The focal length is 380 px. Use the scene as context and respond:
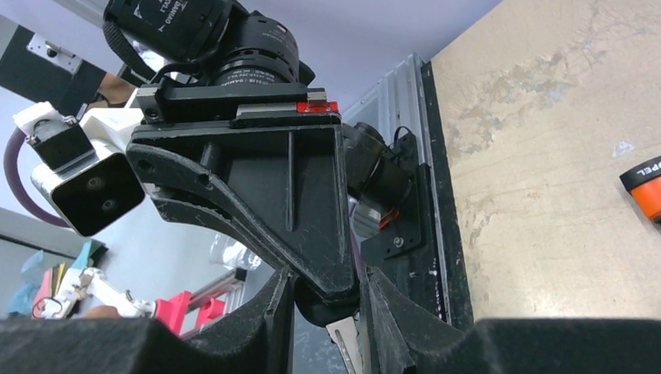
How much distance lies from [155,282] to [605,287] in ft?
8.09

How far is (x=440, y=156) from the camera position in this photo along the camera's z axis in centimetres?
52.9

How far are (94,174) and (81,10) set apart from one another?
1.988ft

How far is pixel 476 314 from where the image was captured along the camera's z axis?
38.5 cm

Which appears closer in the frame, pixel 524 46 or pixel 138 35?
pixel 138 35

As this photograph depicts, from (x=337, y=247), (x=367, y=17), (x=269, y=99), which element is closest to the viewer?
(x=337, y=247)

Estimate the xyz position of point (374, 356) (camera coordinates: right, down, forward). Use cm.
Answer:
(1.3, 5.1, 11.4)

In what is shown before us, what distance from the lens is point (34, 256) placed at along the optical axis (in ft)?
6.77

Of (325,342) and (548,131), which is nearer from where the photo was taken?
(548,131)

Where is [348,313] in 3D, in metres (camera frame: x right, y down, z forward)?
(0.007, 0.047, 0.142)

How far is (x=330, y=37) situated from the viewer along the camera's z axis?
679 millimetres

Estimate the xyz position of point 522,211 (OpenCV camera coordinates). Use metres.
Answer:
(0.200, 0.026, 0.392)

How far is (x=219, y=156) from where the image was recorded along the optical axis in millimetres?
175

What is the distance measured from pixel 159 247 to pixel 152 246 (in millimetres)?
41

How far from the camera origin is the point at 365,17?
25.32 inches

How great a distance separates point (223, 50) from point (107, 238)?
2.44 m

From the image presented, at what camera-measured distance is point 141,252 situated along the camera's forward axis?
92.65 inches

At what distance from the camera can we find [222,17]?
232mm

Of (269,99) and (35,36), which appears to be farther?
(35,36)

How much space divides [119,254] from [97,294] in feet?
5.03

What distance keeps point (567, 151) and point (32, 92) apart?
1256mm

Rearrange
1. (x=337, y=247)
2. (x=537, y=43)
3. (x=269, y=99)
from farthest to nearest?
1. (x=537, y=43)
2. (x=269, y=99)
3. (x=337, y=247)

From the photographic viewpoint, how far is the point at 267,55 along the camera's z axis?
0.24m
